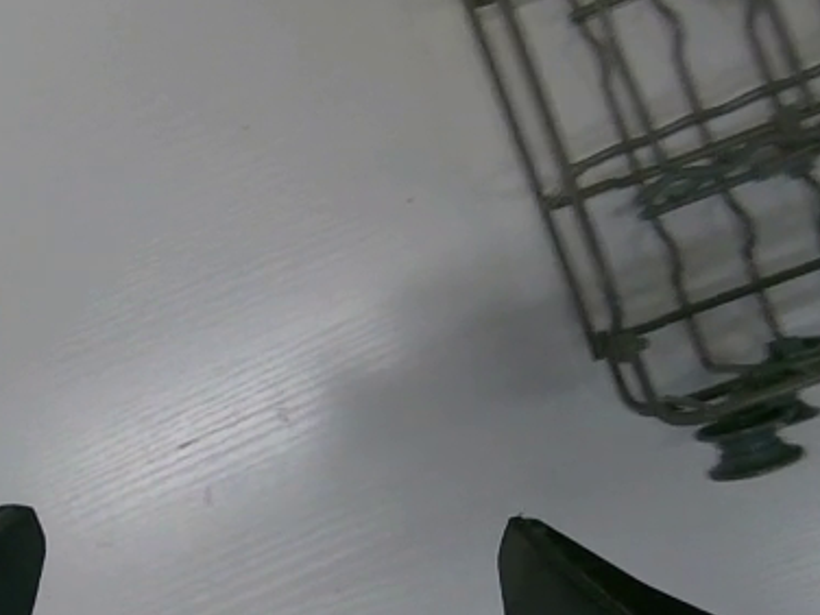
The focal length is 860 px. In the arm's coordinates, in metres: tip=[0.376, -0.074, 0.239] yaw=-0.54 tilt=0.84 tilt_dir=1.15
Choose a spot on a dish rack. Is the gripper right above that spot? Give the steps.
Dish rack: pixel (751, 145)
Spot straight below the gripper: (355, 446)
Offset right in the picture ≈ 0.157 m
Offset up in the picture ≈ 0.122 m
Picture right, in the arm's axes = (cos(yaw), sin(yaw)) = (cos(-0.54), sin(-0.54)) = (0.858, -0.514)
Picture up, in the arm's axes = (-sin(yaw), cos(yaw)) = (0.514, 0.858)
Move = offset right × picture right + offset up × picture up = 0.157 × (0.858, -0.514) + 0.122 × (0.514, 0.858) = (0.197, 0.024) m
New position = tip + move = (0.376, -0.074) + (0.197, 0.024) = (0.573, -0.050) m
Distance to move = √(0.197² + 0.024²) = 0.198 m
Lined up (within 0.02 m)? 0.198 ≥ 0.02, so no
